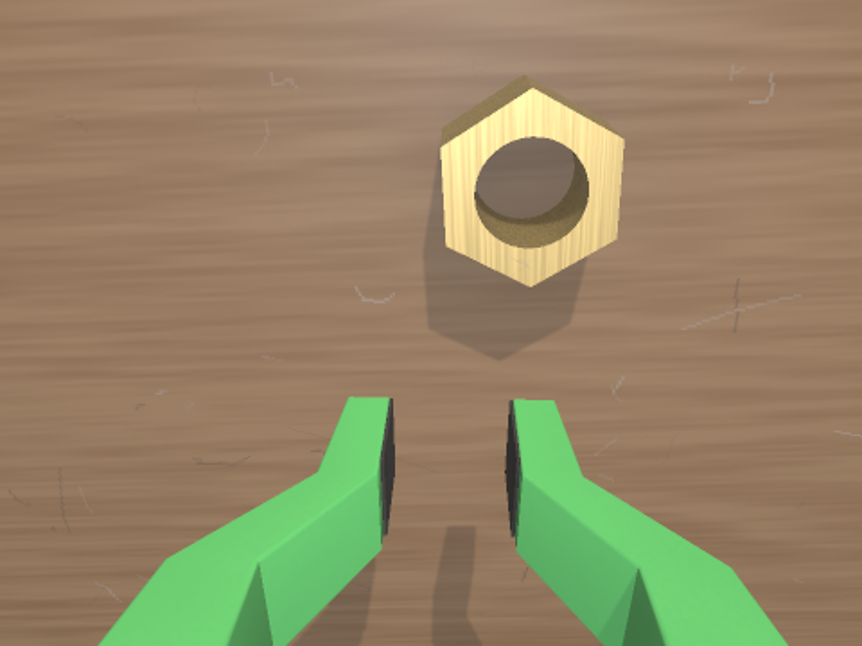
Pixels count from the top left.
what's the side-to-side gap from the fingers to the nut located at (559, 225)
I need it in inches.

right 1.0 in

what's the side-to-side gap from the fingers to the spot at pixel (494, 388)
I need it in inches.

right 0.5 in

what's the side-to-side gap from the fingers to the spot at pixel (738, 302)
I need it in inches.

right 3.0 in

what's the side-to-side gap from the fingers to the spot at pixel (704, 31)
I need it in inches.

right 2.2 in

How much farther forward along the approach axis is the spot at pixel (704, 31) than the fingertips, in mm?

52 mm

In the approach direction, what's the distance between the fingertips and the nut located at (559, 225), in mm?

39 mm

